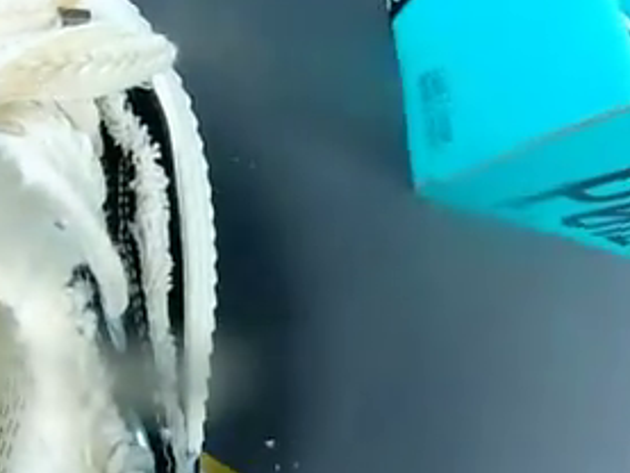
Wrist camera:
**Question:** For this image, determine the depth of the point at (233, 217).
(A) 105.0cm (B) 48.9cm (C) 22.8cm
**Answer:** (C) 22.8cm

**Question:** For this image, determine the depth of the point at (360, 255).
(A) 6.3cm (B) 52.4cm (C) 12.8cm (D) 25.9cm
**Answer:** (D) 25.9cm

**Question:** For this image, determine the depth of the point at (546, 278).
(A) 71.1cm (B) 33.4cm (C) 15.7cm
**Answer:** (B) 33.4cm

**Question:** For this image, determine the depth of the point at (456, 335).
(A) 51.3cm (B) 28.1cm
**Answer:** (B) 28.1cm

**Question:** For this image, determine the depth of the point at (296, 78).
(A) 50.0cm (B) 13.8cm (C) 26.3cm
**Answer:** (C) 26.3cm

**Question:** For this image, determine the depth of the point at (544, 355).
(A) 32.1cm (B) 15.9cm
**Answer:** (A) 32.1cm

